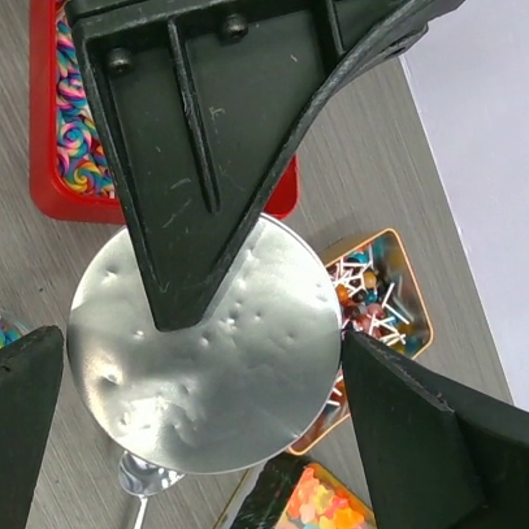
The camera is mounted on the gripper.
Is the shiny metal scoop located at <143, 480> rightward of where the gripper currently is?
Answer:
no
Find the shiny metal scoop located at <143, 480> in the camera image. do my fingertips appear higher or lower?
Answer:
Higher.
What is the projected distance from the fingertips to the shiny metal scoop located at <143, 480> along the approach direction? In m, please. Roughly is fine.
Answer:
0.03 m forward.
